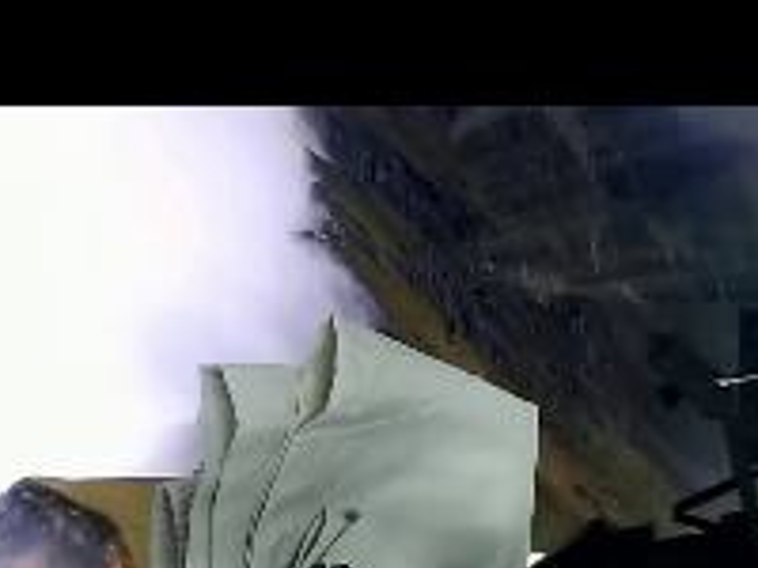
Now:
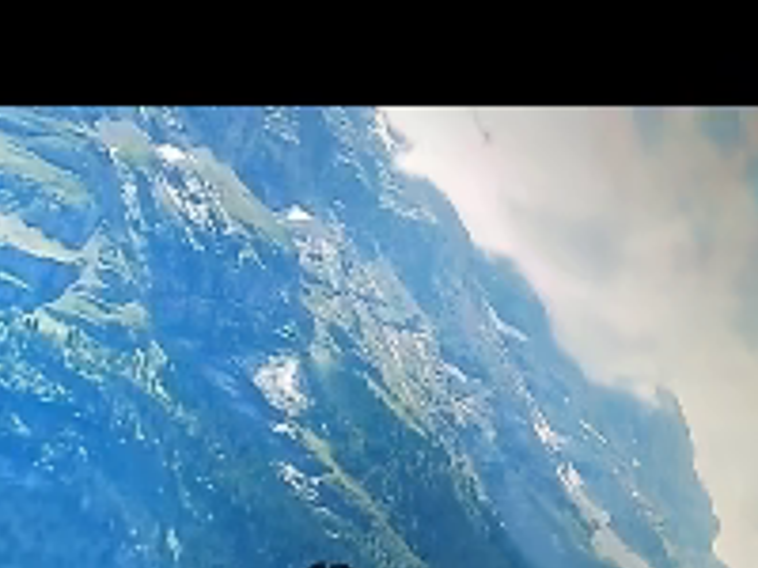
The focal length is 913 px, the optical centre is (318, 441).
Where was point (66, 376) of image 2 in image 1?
out of view
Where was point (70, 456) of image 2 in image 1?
out of view
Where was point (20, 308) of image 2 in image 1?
out of view
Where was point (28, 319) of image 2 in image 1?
out of view
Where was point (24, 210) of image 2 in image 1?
out of view
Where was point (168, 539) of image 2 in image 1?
out of view
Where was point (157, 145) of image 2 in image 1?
out of view
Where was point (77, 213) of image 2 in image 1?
out of view
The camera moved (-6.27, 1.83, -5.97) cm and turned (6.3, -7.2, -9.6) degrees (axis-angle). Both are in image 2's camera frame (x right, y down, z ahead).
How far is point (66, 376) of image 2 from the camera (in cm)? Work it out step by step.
Match in image 1: out of view, so can't triangulate
Estimated depth ≈ 37.8 cm
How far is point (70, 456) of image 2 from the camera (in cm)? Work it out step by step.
Match in image 1: out of view, so can't triangulate
Estimated depth ≈ 38.1 cm
